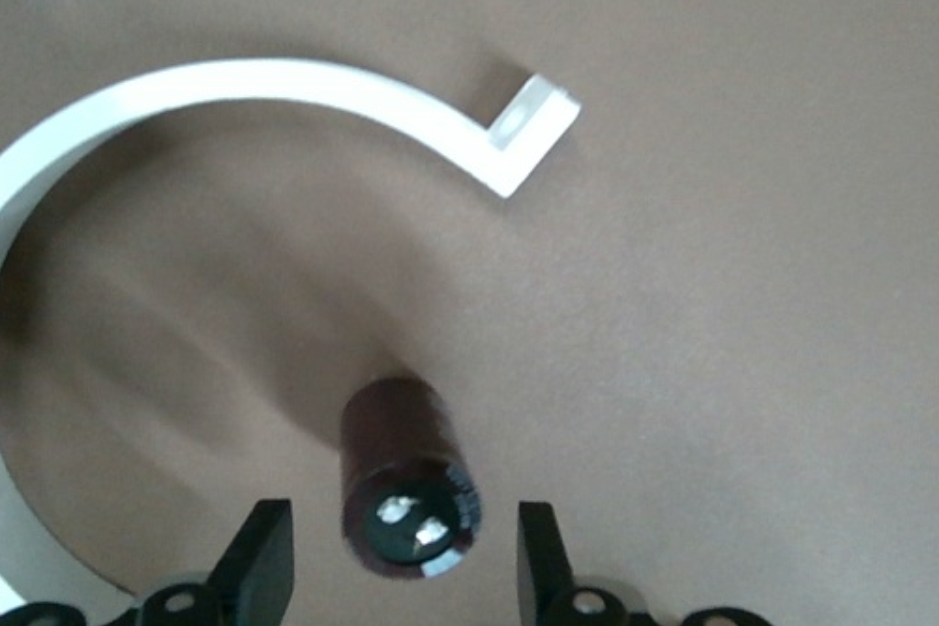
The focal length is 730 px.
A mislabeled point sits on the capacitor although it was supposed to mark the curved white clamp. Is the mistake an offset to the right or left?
Right

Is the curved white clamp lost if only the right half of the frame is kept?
Yes

